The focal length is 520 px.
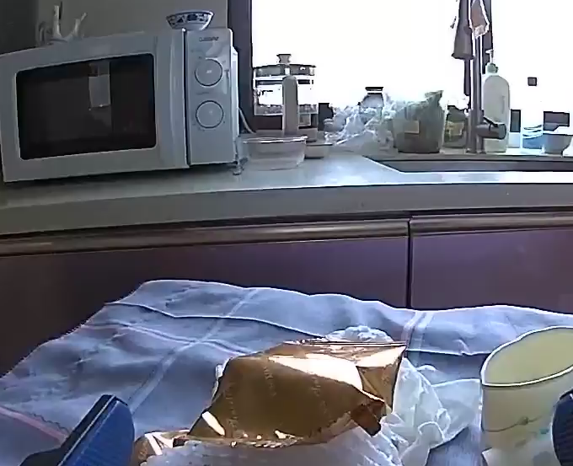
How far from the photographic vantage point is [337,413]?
0.186 metres

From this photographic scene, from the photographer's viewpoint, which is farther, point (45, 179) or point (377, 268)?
point (45, 179)

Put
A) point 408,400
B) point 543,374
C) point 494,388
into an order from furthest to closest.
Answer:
1. point 408,400
2. point 543,374
3. point 494,388

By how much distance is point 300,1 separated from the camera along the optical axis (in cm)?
134.2

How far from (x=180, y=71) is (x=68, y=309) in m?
0.435

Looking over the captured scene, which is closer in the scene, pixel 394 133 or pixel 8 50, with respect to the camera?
pixel 8 50

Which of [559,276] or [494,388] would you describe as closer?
[494,388]

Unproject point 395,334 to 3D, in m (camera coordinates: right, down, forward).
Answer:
(0.089, 0.083, 0.414)

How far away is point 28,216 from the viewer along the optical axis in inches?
27.37

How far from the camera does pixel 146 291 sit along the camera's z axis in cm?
53.9

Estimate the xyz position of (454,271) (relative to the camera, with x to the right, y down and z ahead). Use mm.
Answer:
(257, 59, 766)

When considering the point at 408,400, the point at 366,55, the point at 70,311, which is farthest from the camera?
the point at 366,55

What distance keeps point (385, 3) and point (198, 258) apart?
1.008 meters

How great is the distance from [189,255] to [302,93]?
21.85 inches

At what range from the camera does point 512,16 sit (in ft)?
4.568

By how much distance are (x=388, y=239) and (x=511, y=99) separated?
0.771m

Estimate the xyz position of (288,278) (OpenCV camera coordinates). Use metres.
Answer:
(0.003, 0.065, 0.746)

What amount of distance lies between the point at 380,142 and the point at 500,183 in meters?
0.524

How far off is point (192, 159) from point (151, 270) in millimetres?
257

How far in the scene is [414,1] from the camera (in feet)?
4.442

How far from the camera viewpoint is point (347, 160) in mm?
1020

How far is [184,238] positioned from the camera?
2.374 ft

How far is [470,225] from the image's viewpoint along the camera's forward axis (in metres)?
0.754
